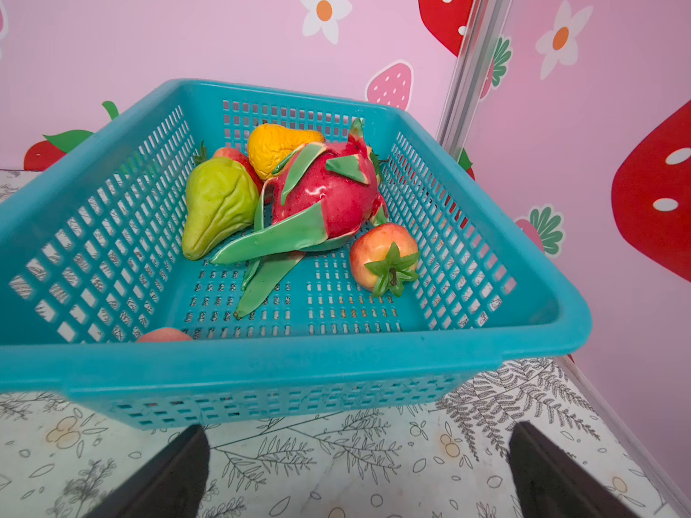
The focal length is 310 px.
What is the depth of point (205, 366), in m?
0.098
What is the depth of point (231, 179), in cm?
27.5
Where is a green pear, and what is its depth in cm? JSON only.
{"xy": [222, 190], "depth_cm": 27.0}
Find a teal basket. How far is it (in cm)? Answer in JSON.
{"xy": [68, 273], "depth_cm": 15.7}
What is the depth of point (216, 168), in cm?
27.2
